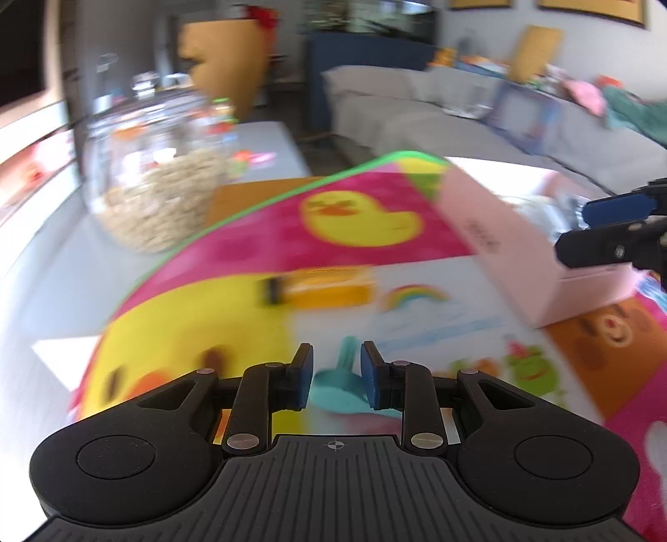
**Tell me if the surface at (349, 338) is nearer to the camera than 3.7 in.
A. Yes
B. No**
B

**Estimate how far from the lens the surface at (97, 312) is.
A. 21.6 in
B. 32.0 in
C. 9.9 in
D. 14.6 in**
D

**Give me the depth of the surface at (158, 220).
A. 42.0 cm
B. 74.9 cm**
A

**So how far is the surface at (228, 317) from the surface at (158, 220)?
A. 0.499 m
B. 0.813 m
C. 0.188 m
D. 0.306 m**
D

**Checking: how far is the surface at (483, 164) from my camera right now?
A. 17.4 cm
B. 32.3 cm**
B

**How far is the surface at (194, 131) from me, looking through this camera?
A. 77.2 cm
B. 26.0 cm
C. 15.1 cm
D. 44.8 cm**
D

